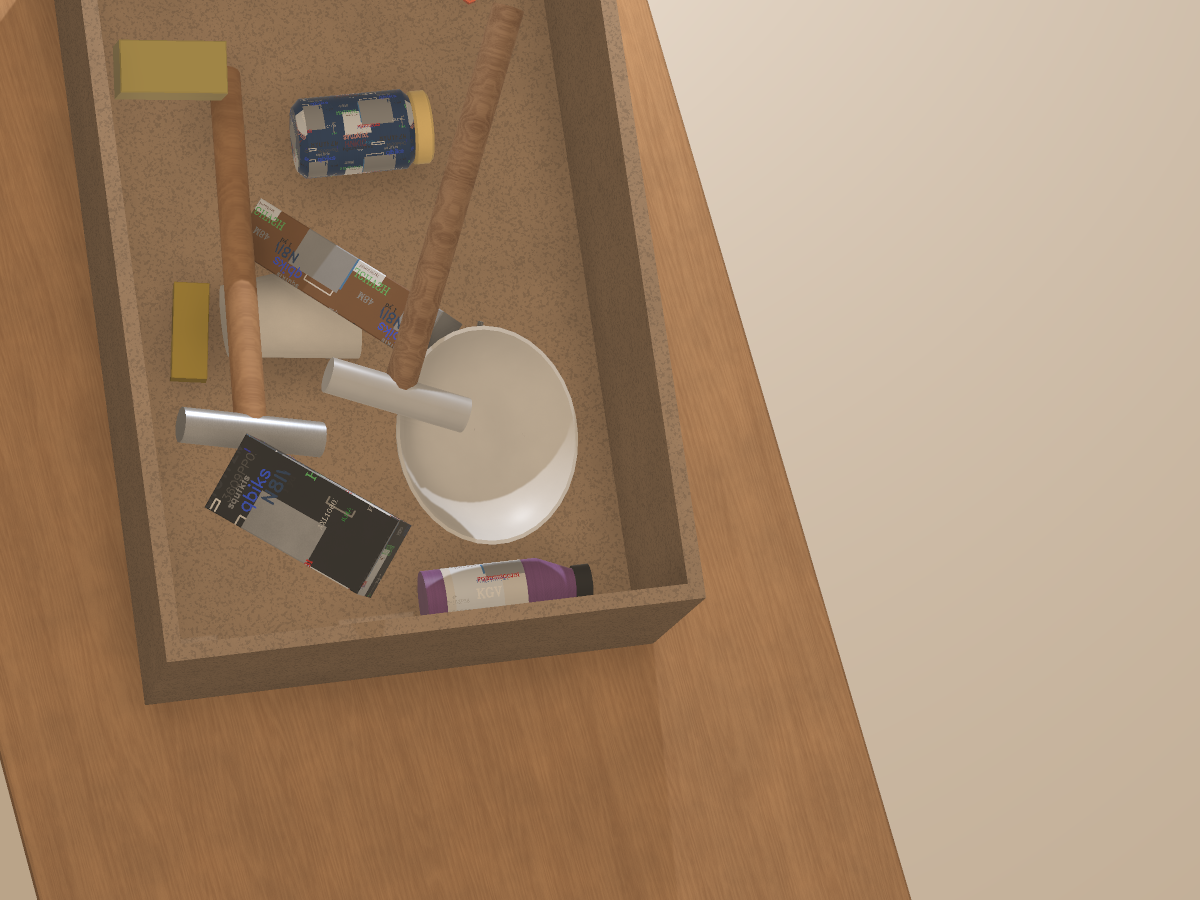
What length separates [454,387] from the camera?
11.672ft

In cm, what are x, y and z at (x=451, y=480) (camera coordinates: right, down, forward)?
(-11.3, 2.3, 355.0)

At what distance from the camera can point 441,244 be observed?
3.469m

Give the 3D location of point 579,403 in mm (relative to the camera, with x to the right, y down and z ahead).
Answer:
(-16, -37, 3677)

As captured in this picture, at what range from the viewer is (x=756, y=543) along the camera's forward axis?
3682 mm

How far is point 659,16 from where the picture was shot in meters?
4.416

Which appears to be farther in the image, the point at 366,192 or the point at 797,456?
the point at 797,456

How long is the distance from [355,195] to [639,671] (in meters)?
0.437

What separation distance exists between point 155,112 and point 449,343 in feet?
1.075

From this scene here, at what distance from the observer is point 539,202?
3703mm

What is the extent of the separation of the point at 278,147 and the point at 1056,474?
102.4 centimetres

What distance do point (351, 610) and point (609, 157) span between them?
1.330 feet

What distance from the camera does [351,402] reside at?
3.646 metres

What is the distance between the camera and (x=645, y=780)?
363.0 cm

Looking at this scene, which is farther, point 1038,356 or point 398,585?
point 1038,356

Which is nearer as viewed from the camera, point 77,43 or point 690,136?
point 77,43

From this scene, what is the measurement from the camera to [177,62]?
3.595 meters
